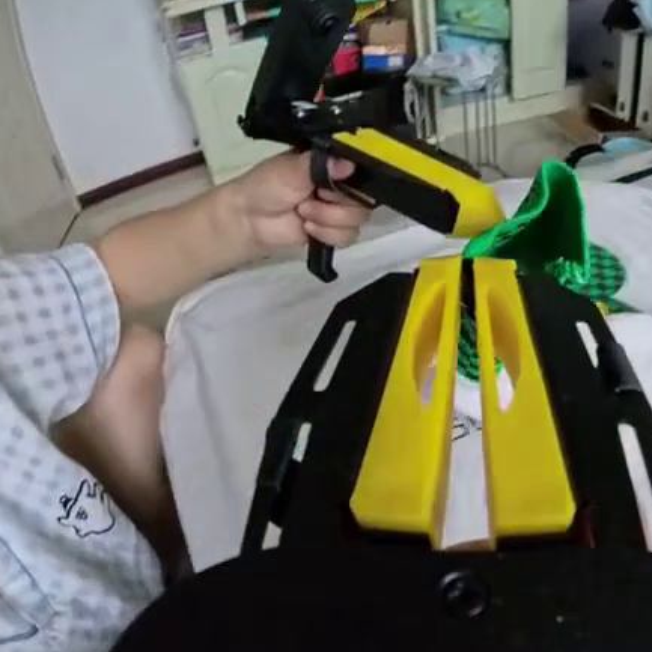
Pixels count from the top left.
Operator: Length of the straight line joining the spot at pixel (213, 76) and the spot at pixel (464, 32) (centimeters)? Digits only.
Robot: 137.5
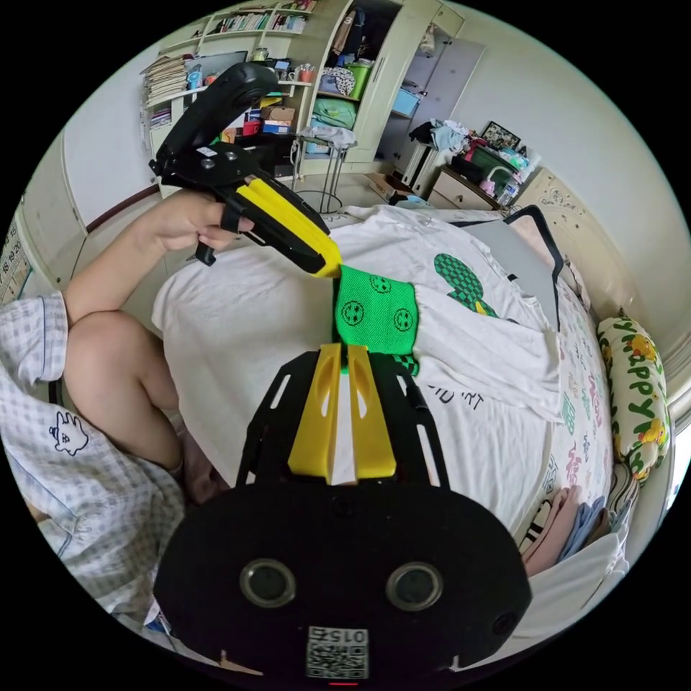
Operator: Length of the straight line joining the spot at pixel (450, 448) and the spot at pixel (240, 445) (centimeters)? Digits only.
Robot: 23.6
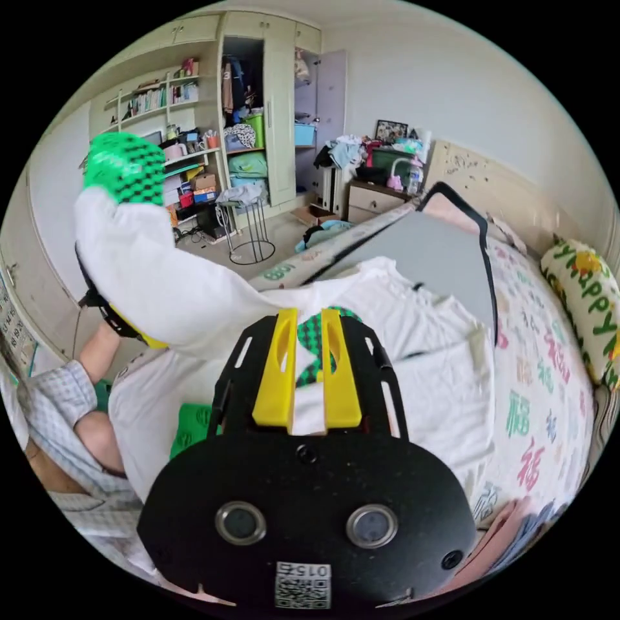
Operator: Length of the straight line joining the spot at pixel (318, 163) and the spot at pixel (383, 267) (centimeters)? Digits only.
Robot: 175.1
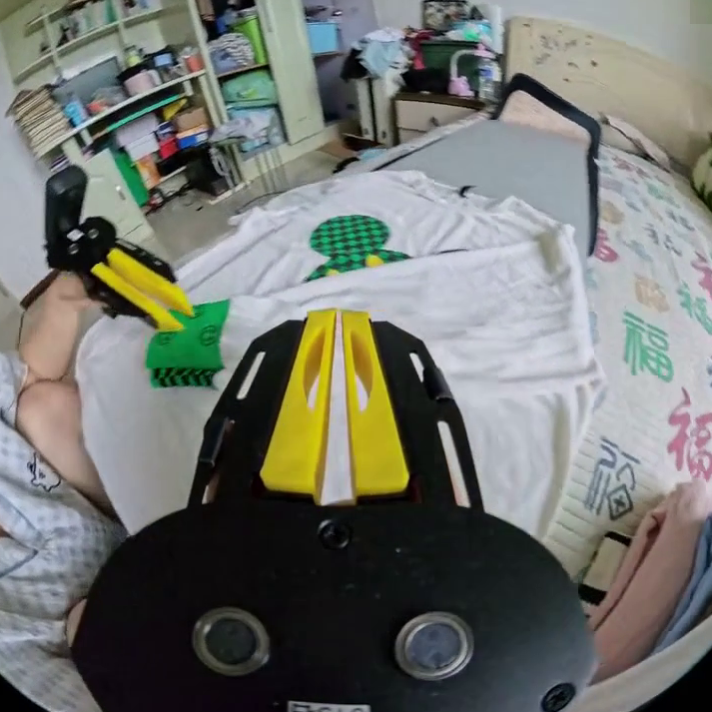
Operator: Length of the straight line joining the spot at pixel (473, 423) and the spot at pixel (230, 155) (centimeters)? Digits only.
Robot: 235.8
